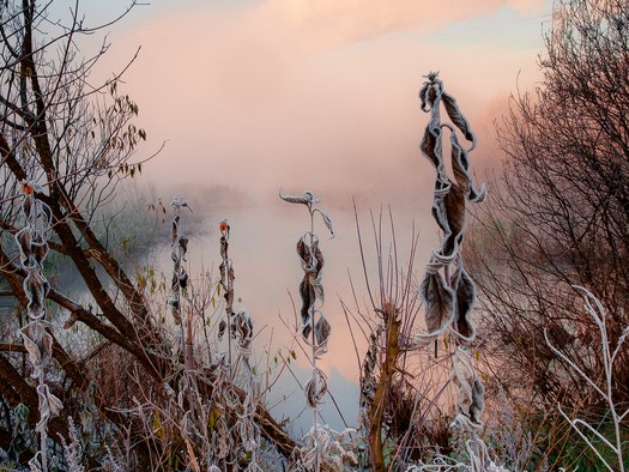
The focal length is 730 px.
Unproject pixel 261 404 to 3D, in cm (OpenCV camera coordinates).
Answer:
(-25, 81, 352)

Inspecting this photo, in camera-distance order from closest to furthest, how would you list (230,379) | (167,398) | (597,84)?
(230,379) → (167,398) → (597,84)

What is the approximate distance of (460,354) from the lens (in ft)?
2.78

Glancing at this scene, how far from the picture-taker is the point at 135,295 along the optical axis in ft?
13.0

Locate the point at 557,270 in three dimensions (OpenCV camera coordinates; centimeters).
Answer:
(189, 26, 560)

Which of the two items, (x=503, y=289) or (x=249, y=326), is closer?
(x=249, y=326)

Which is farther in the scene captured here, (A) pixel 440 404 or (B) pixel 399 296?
(A) pixel 440 404

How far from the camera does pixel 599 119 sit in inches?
202

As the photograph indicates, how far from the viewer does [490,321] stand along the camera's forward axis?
6.00 m

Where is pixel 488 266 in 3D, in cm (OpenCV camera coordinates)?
(147, 26, 611)

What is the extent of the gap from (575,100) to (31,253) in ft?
15.8

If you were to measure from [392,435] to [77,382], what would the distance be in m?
1.71

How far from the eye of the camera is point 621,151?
17.3ft

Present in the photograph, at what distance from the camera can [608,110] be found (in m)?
5.13

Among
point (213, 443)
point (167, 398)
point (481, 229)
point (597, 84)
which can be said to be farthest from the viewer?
point (481, 229)

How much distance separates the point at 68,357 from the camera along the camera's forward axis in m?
3.89

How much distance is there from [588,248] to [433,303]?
16.7 ft

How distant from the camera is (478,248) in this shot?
6.62m

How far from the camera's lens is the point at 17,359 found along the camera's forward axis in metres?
4.74

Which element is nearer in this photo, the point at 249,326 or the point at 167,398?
the point at 249,326

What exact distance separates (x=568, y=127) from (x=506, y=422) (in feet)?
9.68

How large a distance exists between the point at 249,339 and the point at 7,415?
3010 mm

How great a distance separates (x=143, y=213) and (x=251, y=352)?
15.2ft
